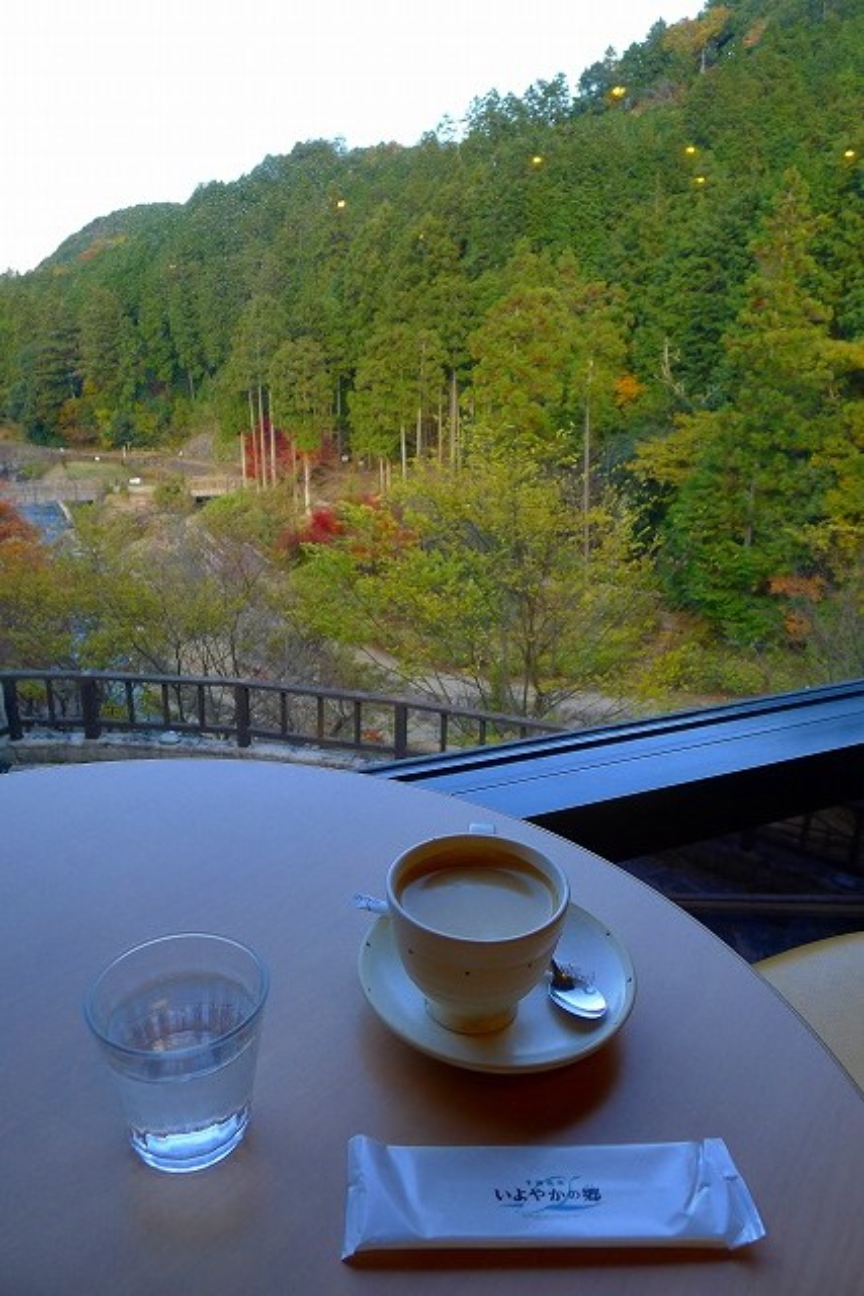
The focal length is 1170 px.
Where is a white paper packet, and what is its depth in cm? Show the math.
Position in the image: (545, 1195)
Endpoints: (351, 1195), (751, 1199)
Apparent span = √((751 − 351)² + (1199 − 1195)²) = 400 px
Actual span ≈ 16.4 cm
Depth = focal length × actual span / apparent span = 1170 × 16.4 / 400 = 48.0 cm
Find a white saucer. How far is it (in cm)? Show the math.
Position in the image: (533, 1015)
Endpoints: (373, 1007), (632, 1001)
Apparent span = √((632 − 373)² + (1007 − 1001)²) = 259 px
Actual span ≈ 12.4 cm
Depth = focal length × actual span / apparent span = 1170 × 12.4 / 259 = 56.0 cm
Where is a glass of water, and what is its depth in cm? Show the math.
Position in the image: (183, 1043)
Endpoints: (181, 934), (185, 1171)
Apparent span = √((185 − 181)² + (1171 − 934)²) = 237 px
Actual span ≈ 10.6 cm
Depth = focal length × actual span / apparent span = 1170 × 10.6 / 237 = 52.3 cm
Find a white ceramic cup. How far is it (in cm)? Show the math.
Position in the image: (476, 924)
Endpoints: (474, 833), (476, 1033)
Apparent span = √((476 − 474)² + (1033 − 833)²) = 200 px
Actual span ≈ 9.6 cm
Depth = focal length × actual span / apparent span = 1170 × 9.6 / 200 = 56.2 cm
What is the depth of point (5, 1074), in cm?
52.7
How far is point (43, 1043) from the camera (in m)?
0.546
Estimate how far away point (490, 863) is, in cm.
59.9
